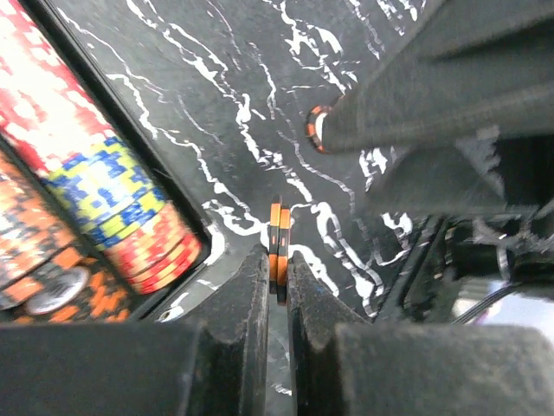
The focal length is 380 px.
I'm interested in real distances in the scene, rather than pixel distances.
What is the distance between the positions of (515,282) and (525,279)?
12 millimetres

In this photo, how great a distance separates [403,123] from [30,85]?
14.6 cm

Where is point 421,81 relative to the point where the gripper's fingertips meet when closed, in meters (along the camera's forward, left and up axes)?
(-0.047, -0.039, 0.054)

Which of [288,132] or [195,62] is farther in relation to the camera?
[288,132]

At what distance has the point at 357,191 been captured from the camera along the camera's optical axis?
0.322 meters

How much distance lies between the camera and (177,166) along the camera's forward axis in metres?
0.234

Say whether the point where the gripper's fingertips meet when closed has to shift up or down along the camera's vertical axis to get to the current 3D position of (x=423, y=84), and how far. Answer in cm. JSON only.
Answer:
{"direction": "up", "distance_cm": 5.3}

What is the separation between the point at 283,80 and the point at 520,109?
0.724 ft

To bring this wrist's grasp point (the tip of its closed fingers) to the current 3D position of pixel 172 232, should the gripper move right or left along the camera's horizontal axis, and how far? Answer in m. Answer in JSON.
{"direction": "left", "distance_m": 0.051}

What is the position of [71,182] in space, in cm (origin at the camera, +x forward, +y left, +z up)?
(16.1, 8.8, 1.1)

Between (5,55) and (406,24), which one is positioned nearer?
(5,55)

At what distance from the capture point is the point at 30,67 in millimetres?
153

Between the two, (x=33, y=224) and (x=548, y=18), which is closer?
(x=548, y=18)

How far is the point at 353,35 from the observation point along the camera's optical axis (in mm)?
336

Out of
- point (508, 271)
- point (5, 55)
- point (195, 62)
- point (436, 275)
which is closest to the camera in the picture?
point (5, 55)

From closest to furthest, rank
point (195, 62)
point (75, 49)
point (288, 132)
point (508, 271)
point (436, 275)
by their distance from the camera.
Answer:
point (75, 49) < point (195, 62) < point (288, 132) < point (508, 271) < point (436, 275)

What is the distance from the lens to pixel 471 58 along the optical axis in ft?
0.320

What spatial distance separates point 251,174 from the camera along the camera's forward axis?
10.38 inches

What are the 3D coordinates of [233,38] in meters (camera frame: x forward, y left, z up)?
(0.264, 0.031, 0.119)

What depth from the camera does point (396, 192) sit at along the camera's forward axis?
188 millimetres

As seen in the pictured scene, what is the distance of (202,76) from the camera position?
0.248 metres

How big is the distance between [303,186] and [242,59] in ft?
0.336

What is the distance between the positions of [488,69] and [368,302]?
10.06 inches

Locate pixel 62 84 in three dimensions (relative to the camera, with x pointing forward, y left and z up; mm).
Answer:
(161, 91, 53)

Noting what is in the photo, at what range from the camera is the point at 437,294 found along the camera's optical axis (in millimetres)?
371

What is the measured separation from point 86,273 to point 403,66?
0.150 metres

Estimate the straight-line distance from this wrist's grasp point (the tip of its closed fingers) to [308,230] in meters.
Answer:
0.143
